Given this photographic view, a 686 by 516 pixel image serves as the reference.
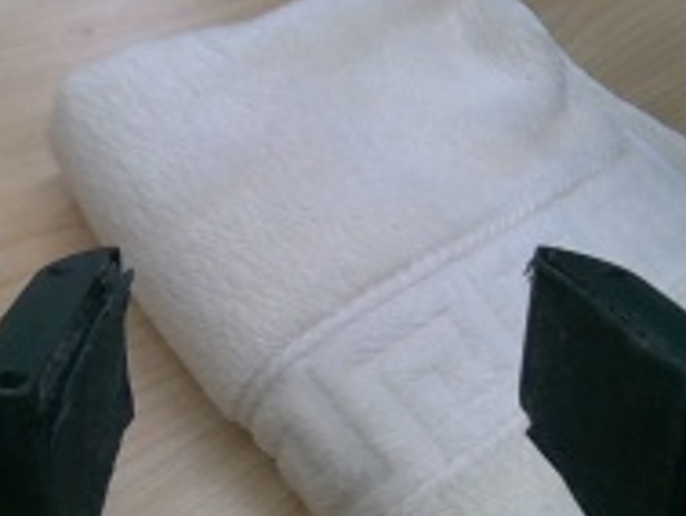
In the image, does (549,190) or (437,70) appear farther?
(437,70)

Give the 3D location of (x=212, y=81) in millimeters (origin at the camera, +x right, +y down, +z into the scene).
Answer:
(-38, -51, 224)

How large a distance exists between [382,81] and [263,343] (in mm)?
101

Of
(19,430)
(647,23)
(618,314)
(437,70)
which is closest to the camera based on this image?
(19,430)

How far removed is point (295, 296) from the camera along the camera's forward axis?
187 mm

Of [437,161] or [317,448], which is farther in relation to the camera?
[437,161]

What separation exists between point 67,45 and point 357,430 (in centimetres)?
20.2

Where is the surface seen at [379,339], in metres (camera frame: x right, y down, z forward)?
(0.008, 0.019, 0.187)

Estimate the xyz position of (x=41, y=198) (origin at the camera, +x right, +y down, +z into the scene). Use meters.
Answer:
(-0.098, -0.019, 0.245)

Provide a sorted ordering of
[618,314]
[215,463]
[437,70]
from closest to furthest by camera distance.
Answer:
[618,314]
[215,463]
[437,70]

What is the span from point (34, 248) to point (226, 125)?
7.3 cm

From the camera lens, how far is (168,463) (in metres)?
0.198

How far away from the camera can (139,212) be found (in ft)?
0.660

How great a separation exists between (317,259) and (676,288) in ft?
0.321

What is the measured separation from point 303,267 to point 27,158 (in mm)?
121

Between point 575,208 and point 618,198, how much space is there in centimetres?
1.7

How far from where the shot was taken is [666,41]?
0.377m

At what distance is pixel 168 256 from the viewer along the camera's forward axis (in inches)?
7.70

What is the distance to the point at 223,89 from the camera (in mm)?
222

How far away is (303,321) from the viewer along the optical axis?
0.184m

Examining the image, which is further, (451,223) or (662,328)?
(451,223)

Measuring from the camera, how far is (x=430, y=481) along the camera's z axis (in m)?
0.174

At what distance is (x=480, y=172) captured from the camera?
8.89 inches
